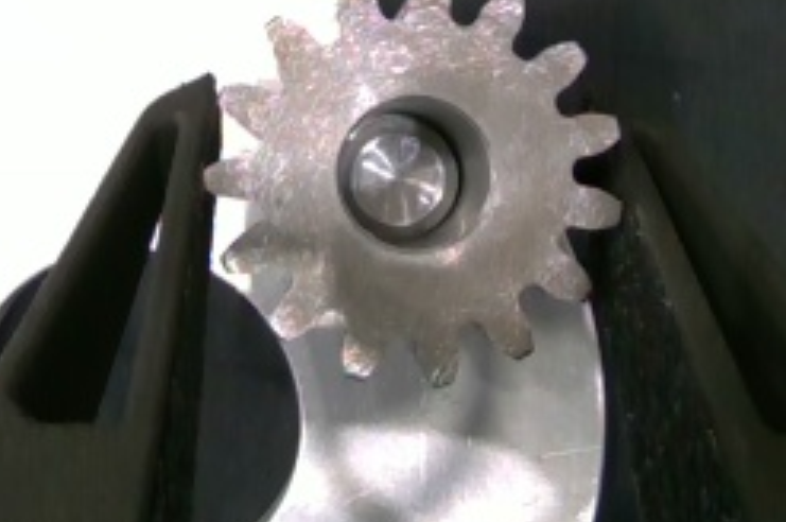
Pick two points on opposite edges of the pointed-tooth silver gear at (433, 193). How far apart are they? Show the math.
Actual size ≈ 3.7 cm
Opposite edges: (274, 60), (556, 297)
Size in pixels = √((556 − 274)² + (297 − 60)²) = 368 px
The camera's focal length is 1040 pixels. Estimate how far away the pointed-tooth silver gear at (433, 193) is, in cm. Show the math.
Distance = focal length × actual size / size in pixels = 1040 × 3.7 / 368 = 10.5 cm
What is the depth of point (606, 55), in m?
0.154
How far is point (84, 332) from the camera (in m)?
0.089
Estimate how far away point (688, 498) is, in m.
0.086
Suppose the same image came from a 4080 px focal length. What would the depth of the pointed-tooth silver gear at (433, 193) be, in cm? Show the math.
Distance = focal length × actual size / size in pixels = 4080 × 3.7 / 368 = 41.0 cm
